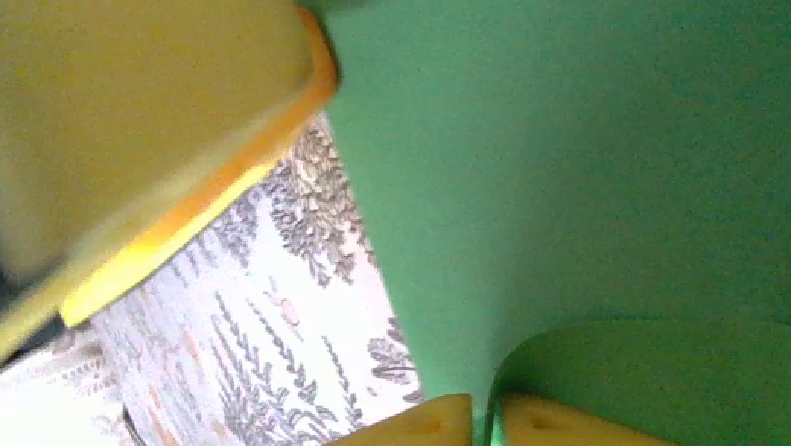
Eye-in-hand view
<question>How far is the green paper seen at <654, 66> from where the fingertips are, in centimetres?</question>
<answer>6.2 centimeters.</answer>
